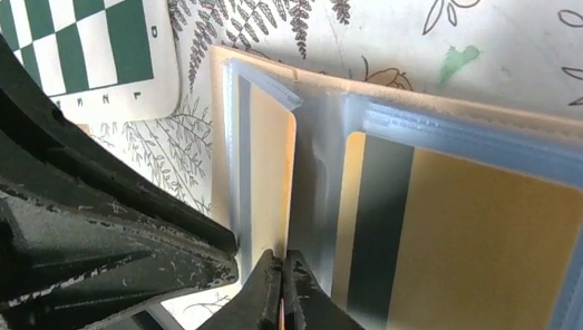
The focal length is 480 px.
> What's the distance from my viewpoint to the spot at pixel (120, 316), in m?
Around 0.166 m.
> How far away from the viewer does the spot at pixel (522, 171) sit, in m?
Around 0.109 m.
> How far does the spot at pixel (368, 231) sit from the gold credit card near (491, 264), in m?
Around 0.037 m.
